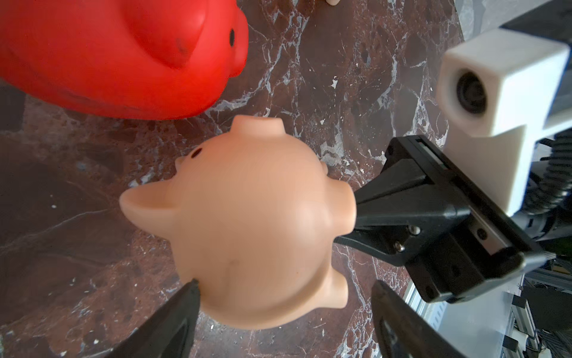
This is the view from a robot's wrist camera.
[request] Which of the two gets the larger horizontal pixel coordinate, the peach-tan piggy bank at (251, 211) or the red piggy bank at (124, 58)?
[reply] The peach-tan piggy bank.
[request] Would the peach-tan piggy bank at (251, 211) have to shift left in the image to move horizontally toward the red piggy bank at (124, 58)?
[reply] Yes.
